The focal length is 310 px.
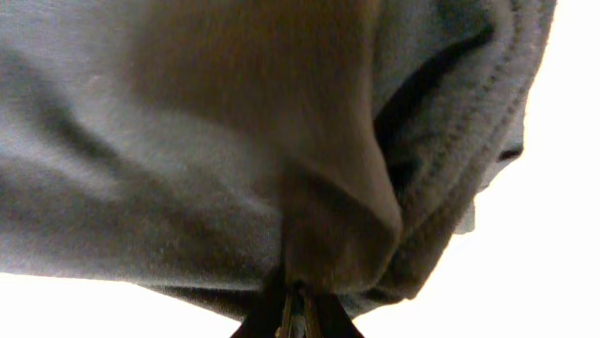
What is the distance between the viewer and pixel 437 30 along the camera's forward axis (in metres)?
0.121

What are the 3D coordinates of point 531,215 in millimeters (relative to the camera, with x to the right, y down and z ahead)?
(153, 31, 196)

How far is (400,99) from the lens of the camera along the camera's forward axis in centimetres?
13.3

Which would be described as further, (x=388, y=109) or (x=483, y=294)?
(x=483, y=294)

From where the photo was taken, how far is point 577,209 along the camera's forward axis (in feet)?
0.638

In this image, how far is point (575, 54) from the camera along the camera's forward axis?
4.96 inches

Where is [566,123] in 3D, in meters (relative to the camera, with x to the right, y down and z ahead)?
(0.133, -0.022, 0.149)

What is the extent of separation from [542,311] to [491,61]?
0.973ft

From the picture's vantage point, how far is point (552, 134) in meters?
0.153

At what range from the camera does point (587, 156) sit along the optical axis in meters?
0.164

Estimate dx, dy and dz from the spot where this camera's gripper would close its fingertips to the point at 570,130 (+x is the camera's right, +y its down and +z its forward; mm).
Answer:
(138, -54, 57)

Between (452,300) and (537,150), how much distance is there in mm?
170

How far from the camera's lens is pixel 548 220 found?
0.200 metres

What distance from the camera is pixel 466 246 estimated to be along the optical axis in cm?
21.5

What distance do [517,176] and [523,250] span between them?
87 millimetres

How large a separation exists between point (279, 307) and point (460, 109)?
11.0 centimetres

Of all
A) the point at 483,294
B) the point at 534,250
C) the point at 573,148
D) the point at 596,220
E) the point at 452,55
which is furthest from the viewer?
the point at 483,294

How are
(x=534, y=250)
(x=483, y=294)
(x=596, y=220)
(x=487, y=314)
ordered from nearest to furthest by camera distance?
(x=596, y=220) < (x=534, y=250) < (x=483, y=294) < (x=487, y=314)

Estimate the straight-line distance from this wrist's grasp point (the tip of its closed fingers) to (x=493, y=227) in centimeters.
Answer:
17.1

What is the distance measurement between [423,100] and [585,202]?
0.491ft

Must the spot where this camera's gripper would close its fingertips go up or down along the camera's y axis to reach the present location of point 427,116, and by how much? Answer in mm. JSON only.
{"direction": "up", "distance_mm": 56}

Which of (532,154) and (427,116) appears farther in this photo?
(532,154)

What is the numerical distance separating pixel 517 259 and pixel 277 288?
0.239m

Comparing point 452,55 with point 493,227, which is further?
point 493,227

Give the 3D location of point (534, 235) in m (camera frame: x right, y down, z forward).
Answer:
(0.166, 0.047, 0.211)

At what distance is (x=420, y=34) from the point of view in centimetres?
12.1
